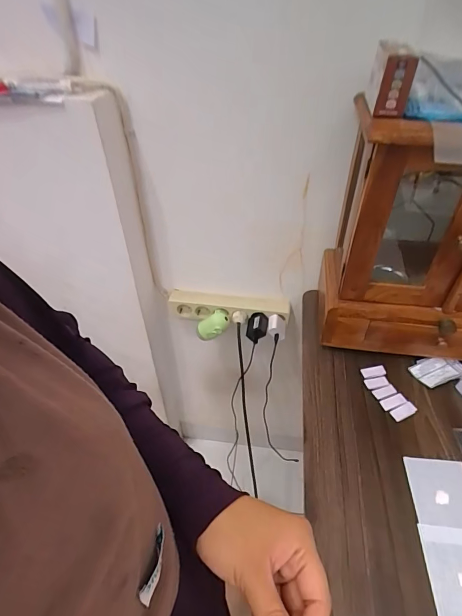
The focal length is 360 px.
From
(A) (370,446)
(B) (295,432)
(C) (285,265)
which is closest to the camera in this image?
(A) (370,446)

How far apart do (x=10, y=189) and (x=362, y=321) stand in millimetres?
675

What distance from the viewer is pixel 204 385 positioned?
1164 mm

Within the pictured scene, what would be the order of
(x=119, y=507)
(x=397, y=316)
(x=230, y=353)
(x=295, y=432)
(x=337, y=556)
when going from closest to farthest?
(x=119, y=507), (x=337, y=556), (x=397, y=316), (x=230, y=353), (x=295, y=432)

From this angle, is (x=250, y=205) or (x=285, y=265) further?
(x=285, y=265)

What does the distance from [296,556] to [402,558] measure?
0.301 metres

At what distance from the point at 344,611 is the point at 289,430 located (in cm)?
85.6

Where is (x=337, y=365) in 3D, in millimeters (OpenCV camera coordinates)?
(192, 104, 657)

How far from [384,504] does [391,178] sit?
0.435m

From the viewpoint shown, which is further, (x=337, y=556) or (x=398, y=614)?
(x=337, y=556)

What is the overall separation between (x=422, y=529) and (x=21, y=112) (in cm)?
83.8

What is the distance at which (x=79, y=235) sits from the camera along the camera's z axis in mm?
730

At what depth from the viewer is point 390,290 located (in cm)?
59.6

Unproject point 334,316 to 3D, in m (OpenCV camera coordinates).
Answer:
(0.179, 0.015, 0.630)

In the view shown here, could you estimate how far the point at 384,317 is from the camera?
613 mm

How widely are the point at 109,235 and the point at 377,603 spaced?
0.708m

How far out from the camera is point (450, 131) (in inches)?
16.14

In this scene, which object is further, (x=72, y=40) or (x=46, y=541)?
(x=72, y=40)

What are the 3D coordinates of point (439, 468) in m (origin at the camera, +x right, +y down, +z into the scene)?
(0.303, 0.232, 0.530)

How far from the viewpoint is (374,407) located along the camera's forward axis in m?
0.606

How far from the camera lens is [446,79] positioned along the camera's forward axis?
41.1cm

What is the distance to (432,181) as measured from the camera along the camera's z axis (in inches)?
20.78

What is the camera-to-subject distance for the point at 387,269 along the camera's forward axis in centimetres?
67.0
